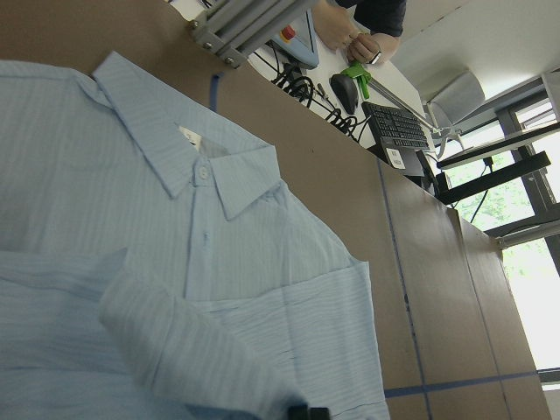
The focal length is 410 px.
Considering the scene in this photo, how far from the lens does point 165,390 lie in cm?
18.5

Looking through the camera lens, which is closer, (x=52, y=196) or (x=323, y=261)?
(x=52, y=196)

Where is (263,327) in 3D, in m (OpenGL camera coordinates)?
(-0.016, -0.112, -0.395)

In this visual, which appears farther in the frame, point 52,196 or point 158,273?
point 158,273

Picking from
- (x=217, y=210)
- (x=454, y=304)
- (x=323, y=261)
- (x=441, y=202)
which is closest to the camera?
(x=217, y=210)

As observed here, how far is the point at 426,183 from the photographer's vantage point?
40.97 inches

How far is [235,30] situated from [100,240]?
0.916 ft

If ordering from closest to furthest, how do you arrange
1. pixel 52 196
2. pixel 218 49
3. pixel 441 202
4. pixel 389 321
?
pixel 52 196, pixel 218 49, pixel 389 321, pixel 441 202

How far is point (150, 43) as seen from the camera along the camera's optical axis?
15.87 inches

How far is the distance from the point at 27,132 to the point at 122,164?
71 millimetres

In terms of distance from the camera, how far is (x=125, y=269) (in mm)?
294

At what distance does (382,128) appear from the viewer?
1033mm

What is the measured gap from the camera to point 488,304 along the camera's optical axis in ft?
3.46

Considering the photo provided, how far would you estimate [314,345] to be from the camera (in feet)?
1.46

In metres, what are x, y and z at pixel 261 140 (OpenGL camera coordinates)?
(-0.024, 0.088, -0.498)

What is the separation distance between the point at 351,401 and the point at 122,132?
371mm

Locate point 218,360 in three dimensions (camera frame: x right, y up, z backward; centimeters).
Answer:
(-2.8, -6.6, -18.3)

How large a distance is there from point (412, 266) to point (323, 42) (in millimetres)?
610

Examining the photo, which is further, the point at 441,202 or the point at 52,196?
the point at 441,202

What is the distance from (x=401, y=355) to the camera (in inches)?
23.33

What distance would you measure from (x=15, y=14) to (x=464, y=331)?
884mm

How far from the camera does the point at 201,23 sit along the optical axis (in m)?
0.44

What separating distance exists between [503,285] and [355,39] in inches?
33.99
